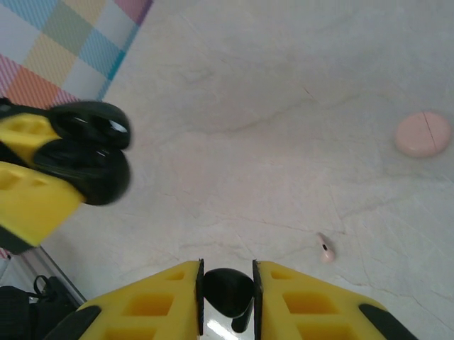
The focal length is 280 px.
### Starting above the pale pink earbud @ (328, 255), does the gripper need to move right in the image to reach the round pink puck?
Yes.

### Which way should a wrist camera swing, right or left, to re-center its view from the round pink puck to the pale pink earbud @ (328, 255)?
Left.

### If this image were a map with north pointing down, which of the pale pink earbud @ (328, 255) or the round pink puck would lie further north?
The pale pink earbud.

